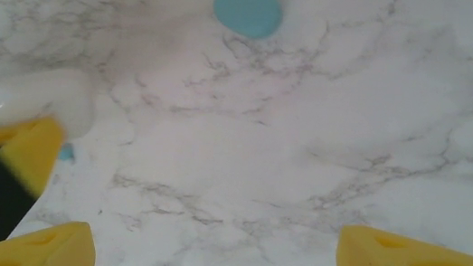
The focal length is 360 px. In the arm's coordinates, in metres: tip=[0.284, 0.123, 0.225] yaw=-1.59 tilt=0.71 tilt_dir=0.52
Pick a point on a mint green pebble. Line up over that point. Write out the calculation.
Mint green pebble: at (246, 8)
Going straight down, the gripper lands at: (322, 182)
Error right in the image ≈ -0.053 m
Error up in the image ≈ 0.143 m
Image right, in the arm's axes = (cos(yaw), sin(yaw)) = (cos(-1.59), sin(-1.59)) = (-0.019, -1.000)
Image up, in the arm's axes = (-sin(yaw), cos(yaw)) = (1.000, -0.019)
Move = error right × image right + error up × image up = -0.053 × (-0.019, -1.000) + 0.143 × (1.000, -0.019) = (0.144, 0.050) m
Target = tip + move = (0.284, 0.123) + (0.144, 0.050) = (0.428, 0.173) m
Distance to move = √(0.144² + 0.050²) = 0.152 m
Lined up before the move (within 0.02 m)? 0.152 ≥ 0.02, so no
